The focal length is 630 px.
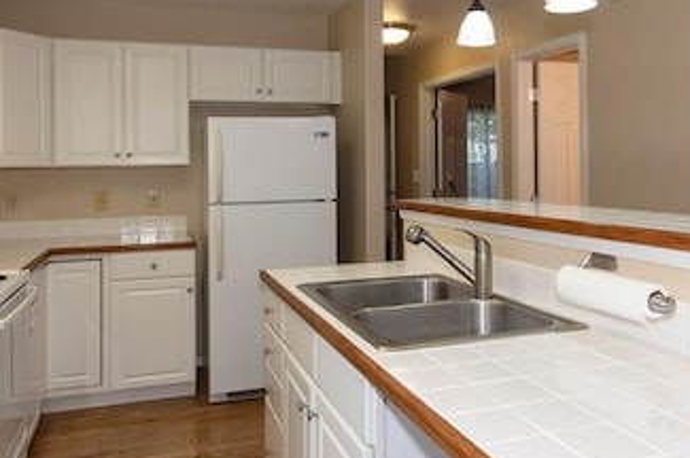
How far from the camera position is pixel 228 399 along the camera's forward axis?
146 inches

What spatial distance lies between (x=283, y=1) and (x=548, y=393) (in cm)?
333

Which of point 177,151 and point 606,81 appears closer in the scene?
point 606,81

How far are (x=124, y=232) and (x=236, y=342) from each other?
106 cm

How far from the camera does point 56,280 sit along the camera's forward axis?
343 centimetres

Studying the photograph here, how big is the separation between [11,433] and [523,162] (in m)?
3.17

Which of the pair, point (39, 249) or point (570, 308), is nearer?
point (570, 308)

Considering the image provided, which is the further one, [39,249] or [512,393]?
[39,249]

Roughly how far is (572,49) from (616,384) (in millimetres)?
2970

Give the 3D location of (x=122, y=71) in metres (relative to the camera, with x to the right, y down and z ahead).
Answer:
(-1.33, -0.96, 3.75)

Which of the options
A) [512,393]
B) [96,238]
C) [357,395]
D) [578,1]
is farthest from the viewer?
[96,238]

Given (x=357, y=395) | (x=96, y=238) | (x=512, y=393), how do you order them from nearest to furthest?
(x=512, y=393) < (x=357, y=395) < (x=96, y=238)

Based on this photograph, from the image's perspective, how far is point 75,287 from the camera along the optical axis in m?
3.47

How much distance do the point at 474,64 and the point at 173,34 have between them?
7.14 ft

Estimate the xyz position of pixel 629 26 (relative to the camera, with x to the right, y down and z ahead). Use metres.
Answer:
(1.46, -1.04, 3.04)

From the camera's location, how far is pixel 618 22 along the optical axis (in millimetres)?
3112

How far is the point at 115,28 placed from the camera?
13.1 feet

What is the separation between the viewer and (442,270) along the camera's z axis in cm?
235

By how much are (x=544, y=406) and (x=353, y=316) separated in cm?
74

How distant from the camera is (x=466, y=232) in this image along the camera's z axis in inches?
82.5

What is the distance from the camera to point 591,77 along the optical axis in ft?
11.0

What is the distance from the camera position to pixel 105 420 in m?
3.47

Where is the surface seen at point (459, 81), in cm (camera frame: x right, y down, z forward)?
(97, -124, 509)
